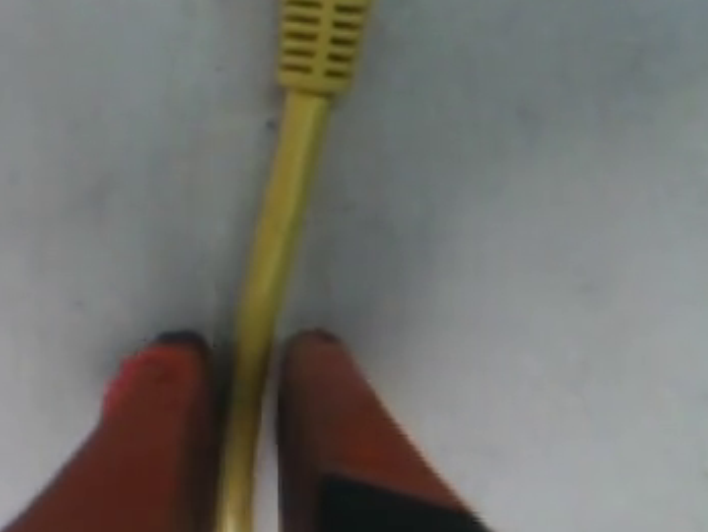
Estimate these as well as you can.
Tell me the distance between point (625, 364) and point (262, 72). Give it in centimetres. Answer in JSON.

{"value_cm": 5.8}

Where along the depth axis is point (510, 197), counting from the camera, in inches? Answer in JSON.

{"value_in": 5.1}

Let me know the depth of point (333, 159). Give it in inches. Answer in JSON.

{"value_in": 4.9}

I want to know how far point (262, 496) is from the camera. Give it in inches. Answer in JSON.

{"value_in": 5.0}

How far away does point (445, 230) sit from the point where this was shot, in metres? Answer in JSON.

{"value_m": 0.128}

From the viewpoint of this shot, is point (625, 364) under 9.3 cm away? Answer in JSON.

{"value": false}

